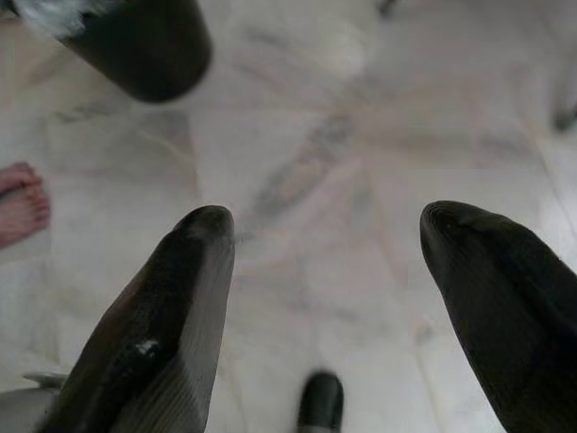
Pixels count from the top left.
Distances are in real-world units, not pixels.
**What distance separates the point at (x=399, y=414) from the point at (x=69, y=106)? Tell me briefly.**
About 900 mm.

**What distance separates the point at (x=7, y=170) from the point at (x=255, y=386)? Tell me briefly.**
About 698 mm.

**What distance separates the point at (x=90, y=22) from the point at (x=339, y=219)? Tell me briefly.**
About 502 mm.

